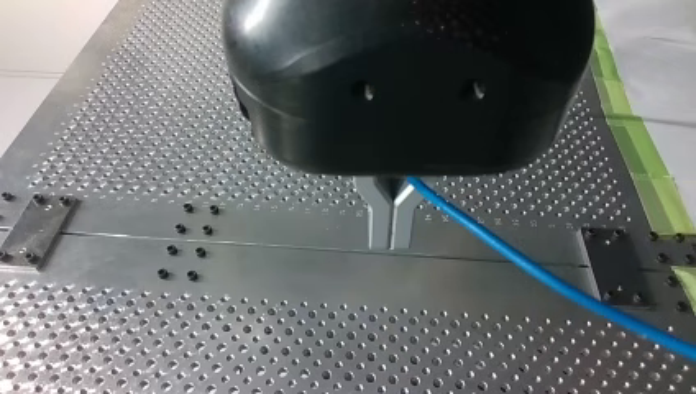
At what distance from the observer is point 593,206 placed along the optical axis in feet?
1.94

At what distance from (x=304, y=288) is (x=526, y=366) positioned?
22.5 cm

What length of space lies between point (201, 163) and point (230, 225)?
114mm

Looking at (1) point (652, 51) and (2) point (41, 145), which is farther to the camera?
(1) point (652, 51)

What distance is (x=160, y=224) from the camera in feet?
1.84

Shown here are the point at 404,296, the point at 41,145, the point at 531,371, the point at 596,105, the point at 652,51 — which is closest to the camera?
the point at 531,371

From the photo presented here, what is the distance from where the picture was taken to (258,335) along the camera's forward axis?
475 mm

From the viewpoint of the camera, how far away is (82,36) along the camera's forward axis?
812 mm

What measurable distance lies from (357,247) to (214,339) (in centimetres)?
17.4

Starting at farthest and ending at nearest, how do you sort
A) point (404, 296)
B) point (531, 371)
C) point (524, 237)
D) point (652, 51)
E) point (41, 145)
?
1. point (652, 51)
2. point (41, 145)
3. point (524, 237)
4. point (404, 296)
5. point (531, 371)

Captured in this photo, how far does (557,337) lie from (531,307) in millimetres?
36

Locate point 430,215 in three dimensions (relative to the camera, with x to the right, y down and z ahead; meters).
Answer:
(0.090, 0.004, 0.577)

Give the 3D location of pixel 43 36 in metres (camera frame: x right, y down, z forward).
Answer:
(-0.503, -0.285, 0.809)

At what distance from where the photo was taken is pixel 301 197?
23.25 inches

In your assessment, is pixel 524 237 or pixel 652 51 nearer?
pixel 524 237

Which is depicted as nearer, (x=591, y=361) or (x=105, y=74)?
(x=591, y=361)

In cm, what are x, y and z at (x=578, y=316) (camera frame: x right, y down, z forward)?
(22.3, 10.3, 49.7)

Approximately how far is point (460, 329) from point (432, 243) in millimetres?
104

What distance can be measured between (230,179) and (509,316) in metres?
0.36

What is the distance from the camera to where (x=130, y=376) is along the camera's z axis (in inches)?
17.57

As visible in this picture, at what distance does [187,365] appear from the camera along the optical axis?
1.491ft

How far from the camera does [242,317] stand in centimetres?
48.8

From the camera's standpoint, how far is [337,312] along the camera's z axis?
1.616 ft
